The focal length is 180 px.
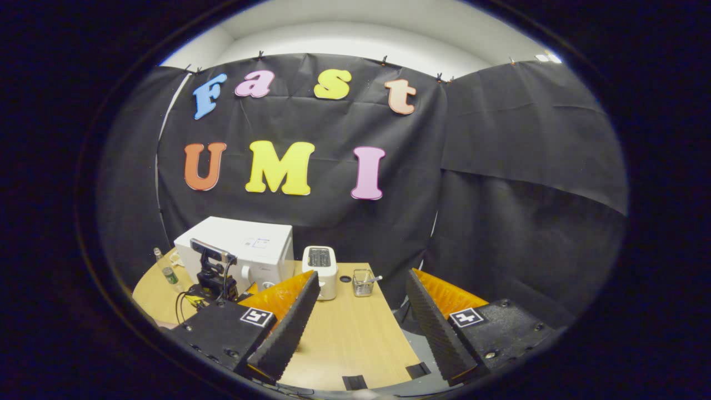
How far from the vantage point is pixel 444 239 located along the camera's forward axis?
94.6 cm

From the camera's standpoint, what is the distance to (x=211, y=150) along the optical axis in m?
0.710

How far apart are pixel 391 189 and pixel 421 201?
0.203 metres

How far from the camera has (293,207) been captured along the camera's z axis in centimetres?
92.3

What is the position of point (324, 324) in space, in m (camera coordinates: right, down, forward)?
(-0.116, 0.477, 0.483)

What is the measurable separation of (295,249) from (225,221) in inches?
17.87

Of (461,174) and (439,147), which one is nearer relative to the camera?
(461,174)

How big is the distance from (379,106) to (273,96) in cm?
61.2

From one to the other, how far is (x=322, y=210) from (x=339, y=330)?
2.202 ft

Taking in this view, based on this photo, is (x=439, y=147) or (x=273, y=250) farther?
(x=439, y=147)

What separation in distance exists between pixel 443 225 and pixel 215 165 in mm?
1394

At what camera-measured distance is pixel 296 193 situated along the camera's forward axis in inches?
35.99

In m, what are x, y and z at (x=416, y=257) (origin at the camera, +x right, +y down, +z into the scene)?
(0.405, 0.409, 1.119)

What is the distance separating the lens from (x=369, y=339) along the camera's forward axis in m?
0.424

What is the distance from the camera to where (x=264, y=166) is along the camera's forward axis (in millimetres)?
845

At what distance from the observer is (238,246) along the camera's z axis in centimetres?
48.5

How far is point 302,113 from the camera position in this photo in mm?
809

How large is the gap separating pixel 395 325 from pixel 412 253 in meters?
0.661

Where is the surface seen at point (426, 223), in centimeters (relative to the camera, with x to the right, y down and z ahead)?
(42.7, 12.9, 104.2)

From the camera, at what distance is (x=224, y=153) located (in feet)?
2.432
